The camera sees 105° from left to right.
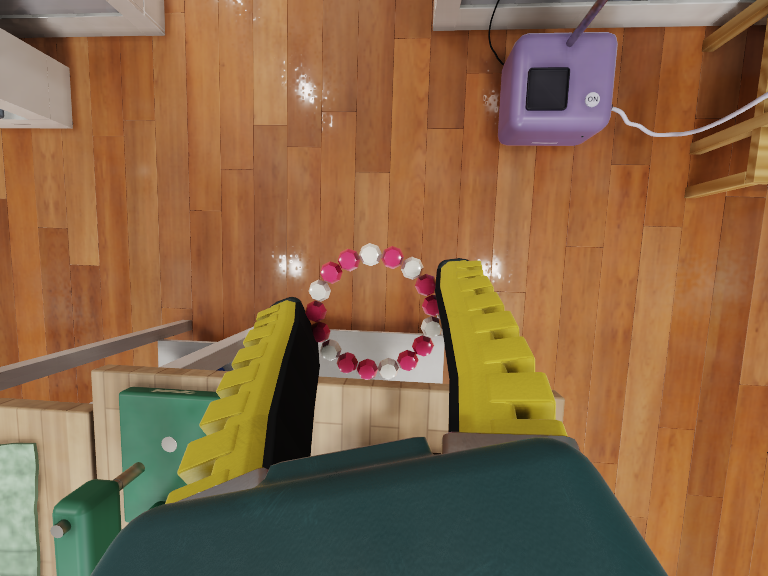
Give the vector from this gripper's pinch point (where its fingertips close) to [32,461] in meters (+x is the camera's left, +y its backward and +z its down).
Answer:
(0.562, -0.336, 0.270)

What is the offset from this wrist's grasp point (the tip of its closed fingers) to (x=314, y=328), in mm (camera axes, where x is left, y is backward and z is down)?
(29, -3, 9)

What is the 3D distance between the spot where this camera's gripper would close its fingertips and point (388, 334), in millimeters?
930

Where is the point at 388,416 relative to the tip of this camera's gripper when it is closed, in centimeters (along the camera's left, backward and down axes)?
(-1.1, -29.5, 17.9)

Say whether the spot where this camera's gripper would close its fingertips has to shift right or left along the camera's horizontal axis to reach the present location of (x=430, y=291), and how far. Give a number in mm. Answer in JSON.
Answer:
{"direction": "right", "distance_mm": 27}

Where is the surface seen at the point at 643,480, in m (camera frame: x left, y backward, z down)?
(-1.074, -1.221, 0.797)

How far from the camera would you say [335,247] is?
48.16 inches

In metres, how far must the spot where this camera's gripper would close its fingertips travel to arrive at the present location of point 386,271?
1.081

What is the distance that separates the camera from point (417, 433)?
434 mm

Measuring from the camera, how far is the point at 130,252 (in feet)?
4.213

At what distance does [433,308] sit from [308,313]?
0.060 metres

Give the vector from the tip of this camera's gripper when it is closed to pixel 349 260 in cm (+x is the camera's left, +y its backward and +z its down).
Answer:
(1.1, 0.4, -2.3)

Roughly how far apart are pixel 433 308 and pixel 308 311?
0.195ft

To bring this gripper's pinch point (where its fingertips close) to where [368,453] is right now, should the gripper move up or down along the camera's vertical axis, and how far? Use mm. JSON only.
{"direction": "down", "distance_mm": 20}

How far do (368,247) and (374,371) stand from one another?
0.061m

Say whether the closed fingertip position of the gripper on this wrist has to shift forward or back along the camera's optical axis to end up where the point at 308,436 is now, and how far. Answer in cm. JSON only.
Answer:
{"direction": "back", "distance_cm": 4.3}

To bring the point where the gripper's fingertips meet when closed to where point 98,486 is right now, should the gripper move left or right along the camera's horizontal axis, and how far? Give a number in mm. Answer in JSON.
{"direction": "left", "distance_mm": 312}

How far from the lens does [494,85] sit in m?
1.130

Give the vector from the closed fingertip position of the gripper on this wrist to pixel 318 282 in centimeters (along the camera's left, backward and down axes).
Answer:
(2.7, -0.1, -1.3)

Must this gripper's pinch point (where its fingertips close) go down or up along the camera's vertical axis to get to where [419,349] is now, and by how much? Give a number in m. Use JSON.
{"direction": "down", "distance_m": 0.019}
